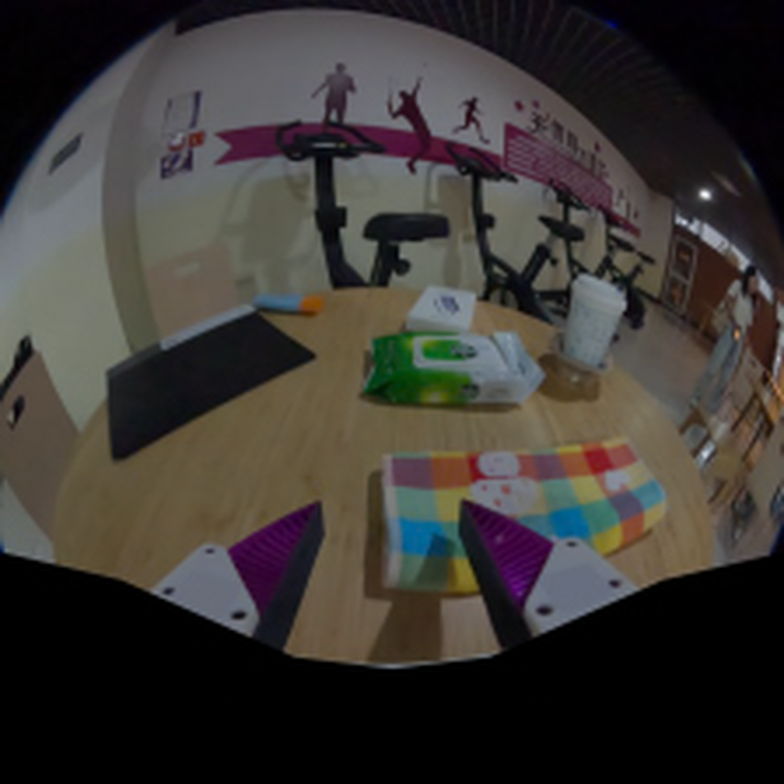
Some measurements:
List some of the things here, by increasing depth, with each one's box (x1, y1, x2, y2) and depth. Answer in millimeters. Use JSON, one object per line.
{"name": "colorful checkered cloth", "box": [382, 438, 665, 595], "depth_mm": 228}
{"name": "white plastic cup", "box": [564, 273, 626, 368], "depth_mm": 331}
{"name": "black mat", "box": [108, 315, 315, 458], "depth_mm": 331}
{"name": "green wet wipes pack", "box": [364, 332, 542, 406], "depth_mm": 357}
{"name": "white box", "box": [406, 287, 476, 332], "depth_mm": 524}
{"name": "blue and orange object", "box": [252, 294, 322, 315], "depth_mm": 550}
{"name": "black exercise bike", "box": [276, 122, 452, 290], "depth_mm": 1092}
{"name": "black exercise bike", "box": [522, 178, 592, 318], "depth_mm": 1378}
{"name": "black exercise bike", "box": [448, 144, 553, 322], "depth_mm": 1797}
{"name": "black exercise bike", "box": [595, 206, 654, 329], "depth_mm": 3087}

